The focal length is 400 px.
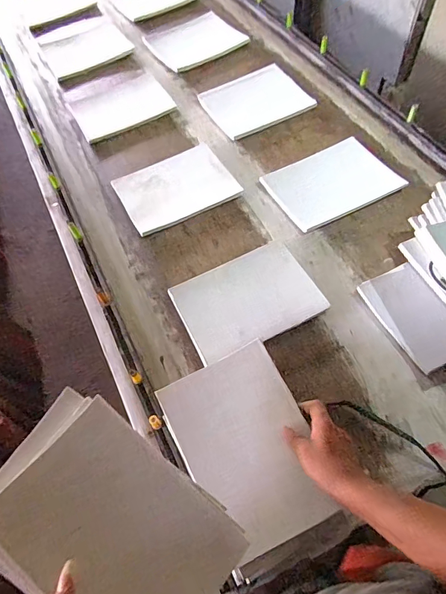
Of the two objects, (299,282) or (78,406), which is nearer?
(78,406)

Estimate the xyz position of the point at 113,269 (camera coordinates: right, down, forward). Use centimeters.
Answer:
(-24.2, -6.0, 88.7)

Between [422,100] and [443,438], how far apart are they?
1194mm

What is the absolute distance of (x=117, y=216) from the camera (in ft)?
3.165

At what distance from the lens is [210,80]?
1185mm

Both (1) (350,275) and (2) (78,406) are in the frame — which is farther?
(1) (350,275)

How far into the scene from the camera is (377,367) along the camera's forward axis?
0.741 meters

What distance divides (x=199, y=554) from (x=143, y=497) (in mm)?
97

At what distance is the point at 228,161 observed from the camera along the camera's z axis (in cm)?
104.3

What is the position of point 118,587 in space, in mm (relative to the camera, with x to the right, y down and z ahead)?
(-124, 345, 466)

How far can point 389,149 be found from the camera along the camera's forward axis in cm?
102.0

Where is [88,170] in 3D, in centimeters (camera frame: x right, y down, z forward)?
(-34.9, -32.7, 104.3)

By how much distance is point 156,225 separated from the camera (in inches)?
36.96

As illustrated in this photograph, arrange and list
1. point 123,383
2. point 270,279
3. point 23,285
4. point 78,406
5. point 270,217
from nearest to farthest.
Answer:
1. point 78,406
2. point 123,383
3. point 270,279
4. point 270,217
5. point 23,285

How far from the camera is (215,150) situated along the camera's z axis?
3.502 ft

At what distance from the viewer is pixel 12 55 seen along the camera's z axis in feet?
4.240

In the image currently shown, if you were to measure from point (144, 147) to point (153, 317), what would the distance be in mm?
516

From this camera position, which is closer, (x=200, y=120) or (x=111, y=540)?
(x=111, y=540)

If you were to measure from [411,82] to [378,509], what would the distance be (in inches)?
54.94

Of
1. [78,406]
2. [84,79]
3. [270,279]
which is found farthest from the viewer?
[84,79]

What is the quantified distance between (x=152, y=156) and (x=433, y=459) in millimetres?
916

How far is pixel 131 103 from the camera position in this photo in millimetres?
1167

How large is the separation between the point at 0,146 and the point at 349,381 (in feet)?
7.930
